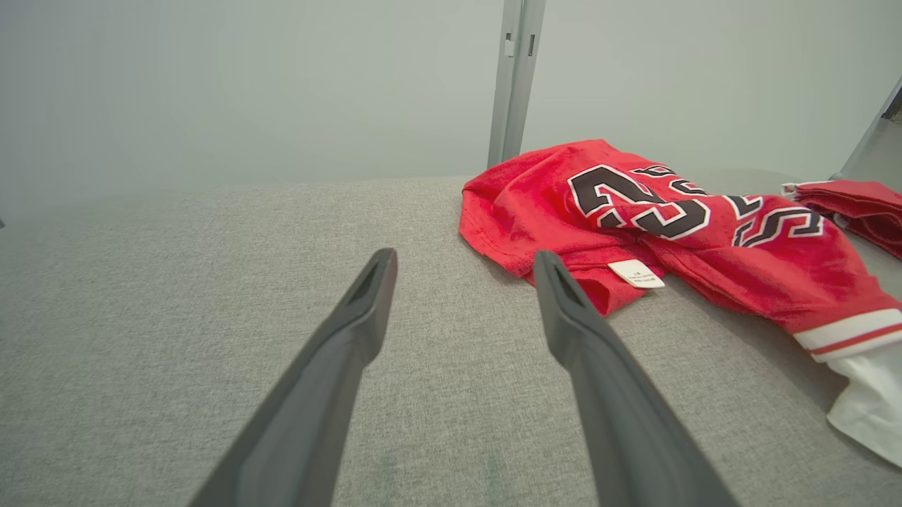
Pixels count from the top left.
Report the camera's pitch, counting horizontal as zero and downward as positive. 39°
